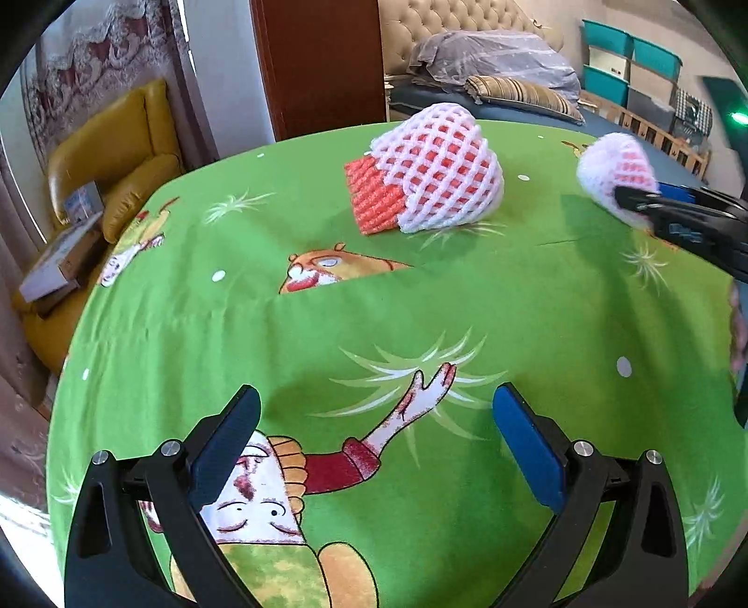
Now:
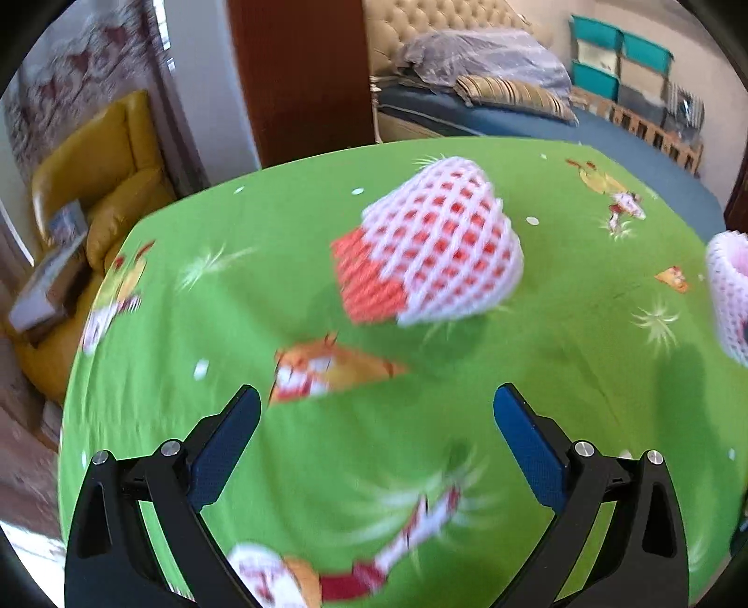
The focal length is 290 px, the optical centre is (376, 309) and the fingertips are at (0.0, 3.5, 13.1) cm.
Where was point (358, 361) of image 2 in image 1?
[362, 260]
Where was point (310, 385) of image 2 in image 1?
[318, 277]
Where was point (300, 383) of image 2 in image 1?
[309, 276]
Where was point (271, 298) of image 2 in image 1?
[289, 222]
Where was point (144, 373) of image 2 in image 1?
[162, 288]
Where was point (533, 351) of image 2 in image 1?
[522, 262]
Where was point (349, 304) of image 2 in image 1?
[357, 211]
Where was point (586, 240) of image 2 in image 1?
[573, 195]
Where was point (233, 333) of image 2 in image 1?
[250, 249]
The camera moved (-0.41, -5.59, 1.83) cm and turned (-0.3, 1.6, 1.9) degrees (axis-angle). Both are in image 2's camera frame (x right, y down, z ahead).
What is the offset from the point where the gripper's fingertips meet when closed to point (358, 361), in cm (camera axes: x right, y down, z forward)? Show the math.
Same point in image 1: (362, 260)
Lens distortion: small
Without the rotation = (362, 260) rotated by (0.3, -1.6, -1.9) degrees = (352, 259)
Shift in y = 259 - 361 = -102 px
Pixels from centre = 259 - 309 = -50 px
Depth = (focal length * move down - pixels from centre * move ahead) / shift = (290 * (-5.59) - (-50) * 1.83) / (-102) = (-1621.1 - (-91.5)) / (-102) = -1529.6 / (-102) = 15.0 cm
Right of the camera = (x - centre x) * depth / focal length = (358 - 376) * 15.0 / 290 = -0.9 cm
Down from the camera = (y - centre y) * depth / focal length = (361 - 309) * 15.0 / 290 = 2.7 cm
From the fingertips = (right, down, depth) - fingertips = (-0.9, 2.7, 15.0) - (0.0, 3.5, 13.1) = (-0.9, -0.8, 1.9) cm
If I closed now, would that point be between the fingertips? no
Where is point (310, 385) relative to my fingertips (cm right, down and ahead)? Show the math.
Same point in image 1: (318, 277)
Lens distortion: small
Without the rotation = (318, 277) rotated by (0.3, -1.6, -1.9) degrees = (308, 277)
Shift in y = 277 - 385 = -108 px
Pixels from centre = 277 - 309 = -32 px
Depth = (focal length * move down - pixels from centre * move ahead) / shift = (290 * (-5.59) - (-32) * 1.83) / (-108) = (-1621.1 - (-58.56)) / (-108) = -1562.54 / (-108) = 14.5 cm
Right of the camera ~ -3.4 cm
Down from the camera ~ 3.9 cm
From the fingertips = (right, down, depth) - fingertips = (-3.4, 3.9, 14.5) - (0.0, 3.5, 13.1) = (-3.4, 0.4, 1.4) cm
If I closed now, would that point be between the fingertips? maybe
